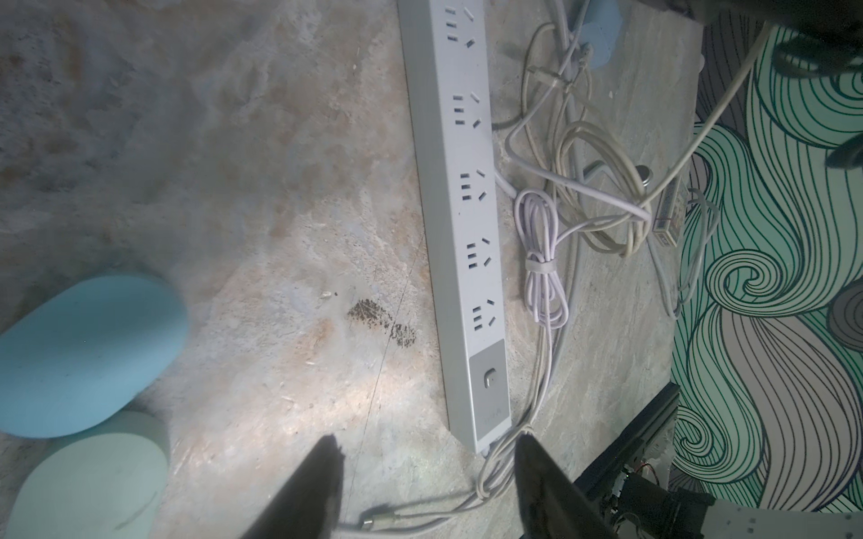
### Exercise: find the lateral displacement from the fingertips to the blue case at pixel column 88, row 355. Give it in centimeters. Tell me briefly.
It comes to 12.2 cm to the left.

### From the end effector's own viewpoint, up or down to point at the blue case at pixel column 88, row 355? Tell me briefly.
Move the hand up.

